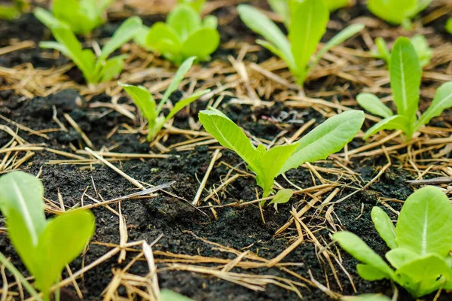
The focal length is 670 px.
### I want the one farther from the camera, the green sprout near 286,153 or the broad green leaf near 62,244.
the green sprout

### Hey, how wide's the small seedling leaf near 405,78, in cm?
2.2 centimetres

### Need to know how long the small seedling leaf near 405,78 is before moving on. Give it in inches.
2.4 inches

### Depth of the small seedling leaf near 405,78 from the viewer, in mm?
478 millimetres

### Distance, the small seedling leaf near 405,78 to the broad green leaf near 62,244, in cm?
27.3 centimetres

